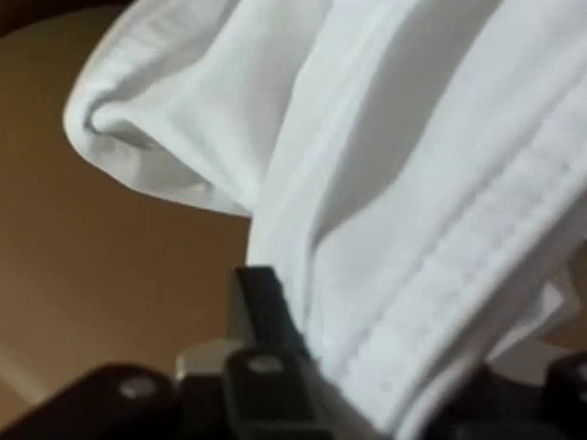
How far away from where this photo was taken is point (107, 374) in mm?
121

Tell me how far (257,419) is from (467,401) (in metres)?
0.029

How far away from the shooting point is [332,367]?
0.444 feet

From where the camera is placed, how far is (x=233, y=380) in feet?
0.413

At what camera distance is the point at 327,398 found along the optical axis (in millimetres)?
134

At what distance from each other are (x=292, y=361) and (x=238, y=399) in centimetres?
1.4

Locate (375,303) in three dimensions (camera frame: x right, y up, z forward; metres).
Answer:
(0.011, -0.012, 0.135)

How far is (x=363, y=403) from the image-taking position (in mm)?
128

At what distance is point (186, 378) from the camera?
0.133m

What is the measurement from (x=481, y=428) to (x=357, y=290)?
0.113 ft

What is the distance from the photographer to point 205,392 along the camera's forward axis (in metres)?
0.129

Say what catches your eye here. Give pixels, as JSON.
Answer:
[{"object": "shorts", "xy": [423, 80]}]

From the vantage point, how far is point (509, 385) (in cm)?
13.4

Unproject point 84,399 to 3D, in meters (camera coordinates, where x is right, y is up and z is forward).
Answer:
(-0.027, -0.024, 0.116)
